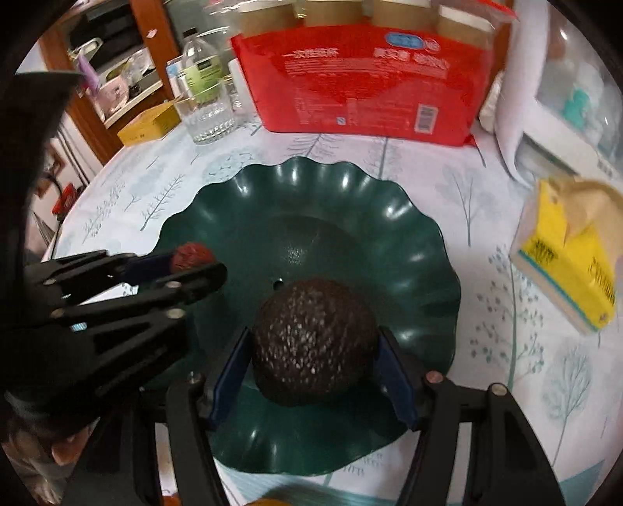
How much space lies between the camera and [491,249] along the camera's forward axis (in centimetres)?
16.6

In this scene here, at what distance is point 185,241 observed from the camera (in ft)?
0.617

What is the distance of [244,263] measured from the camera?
0.180 meters

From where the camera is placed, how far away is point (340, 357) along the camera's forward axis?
93 millimetres

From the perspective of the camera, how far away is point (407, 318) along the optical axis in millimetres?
139

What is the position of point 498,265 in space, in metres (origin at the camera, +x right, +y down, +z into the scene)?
(0.159, -0.002, 0.158)

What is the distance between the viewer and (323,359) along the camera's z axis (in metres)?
0.092

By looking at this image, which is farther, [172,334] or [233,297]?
[233,297]

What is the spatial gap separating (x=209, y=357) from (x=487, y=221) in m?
0.265

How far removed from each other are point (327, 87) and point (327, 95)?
1.1cm

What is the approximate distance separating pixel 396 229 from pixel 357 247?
3.3 cm

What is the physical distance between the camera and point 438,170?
21.8 cm

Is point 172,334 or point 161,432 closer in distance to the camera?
point 172,334

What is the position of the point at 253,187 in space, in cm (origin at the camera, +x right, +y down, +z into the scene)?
(-5.4, -7.4, 20.6)

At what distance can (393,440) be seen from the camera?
94mm

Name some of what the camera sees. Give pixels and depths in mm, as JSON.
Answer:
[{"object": "avocado", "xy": [314, 341], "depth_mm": 93}]

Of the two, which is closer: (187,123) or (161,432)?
(161,432)

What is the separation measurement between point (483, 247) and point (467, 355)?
0.317ft
